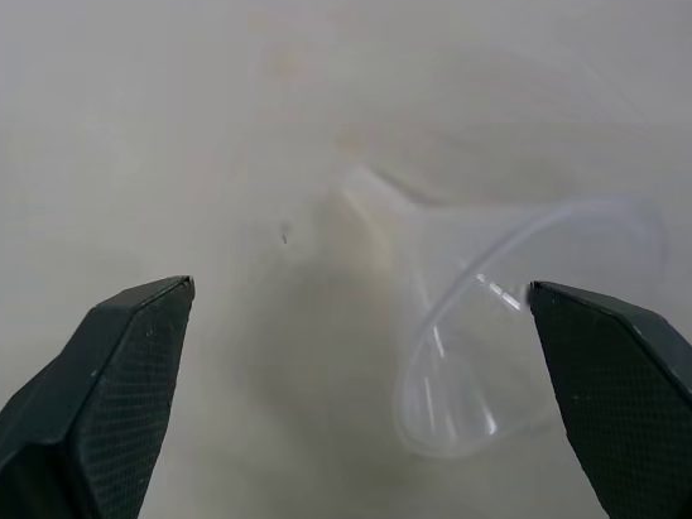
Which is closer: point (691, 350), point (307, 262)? Point (691, 350)
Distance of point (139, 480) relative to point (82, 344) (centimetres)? About 2.2 cm
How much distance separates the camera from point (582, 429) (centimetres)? About 8.3 cm
